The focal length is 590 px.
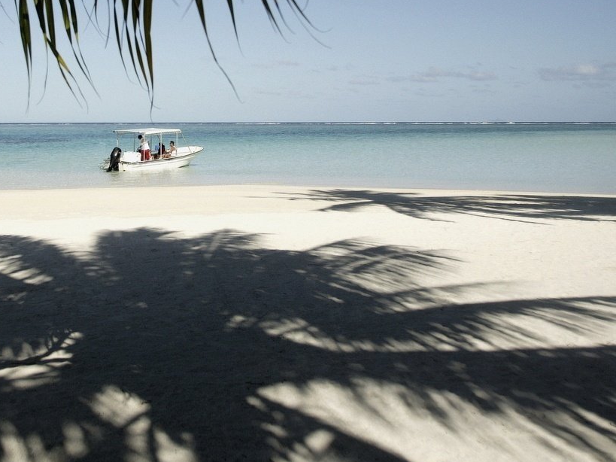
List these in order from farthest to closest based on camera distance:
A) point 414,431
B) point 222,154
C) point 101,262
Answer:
point 222,154
point 101,262
point 414,431

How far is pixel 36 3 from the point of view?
2.60m

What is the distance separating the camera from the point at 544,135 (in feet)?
247

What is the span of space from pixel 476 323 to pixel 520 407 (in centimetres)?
133

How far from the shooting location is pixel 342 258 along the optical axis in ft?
22.7

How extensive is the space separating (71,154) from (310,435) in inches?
1522

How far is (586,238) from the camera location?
8.19 m

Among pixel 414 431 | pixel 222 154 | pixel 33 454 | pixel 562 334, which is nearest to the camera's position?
pixel 33 454

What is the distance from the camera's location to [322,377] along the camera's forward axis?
12.4ft

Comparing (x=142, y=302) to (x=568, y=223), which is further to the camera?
(x=568, y=223)

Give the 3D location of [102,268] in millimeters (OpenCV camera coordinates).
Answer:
(-2232, 411, 6209)

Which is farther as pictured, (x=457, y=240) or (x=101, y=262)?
(x=457, y=240)

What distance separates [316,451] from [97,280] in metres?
3.58

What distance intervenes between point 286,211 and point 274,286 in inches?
196

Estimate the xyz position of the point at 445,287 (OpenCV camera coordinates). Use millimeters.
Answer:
(1207, 486, 5869)

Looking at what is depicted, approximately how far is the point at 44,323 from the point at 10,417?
160cm

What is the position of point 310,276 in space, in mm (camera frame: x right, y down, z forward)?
(-24, 438, 6156)

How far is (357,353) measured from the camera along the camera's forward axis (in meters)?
4.19

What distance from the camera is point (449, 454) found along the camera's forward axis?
3.05m

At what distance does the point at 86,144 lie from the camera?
173 ft

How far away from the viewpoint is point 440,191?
607 inches

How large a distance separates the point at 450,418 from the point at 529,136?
74.1 m

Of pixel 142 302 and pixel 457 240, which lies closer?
pixel 142 302
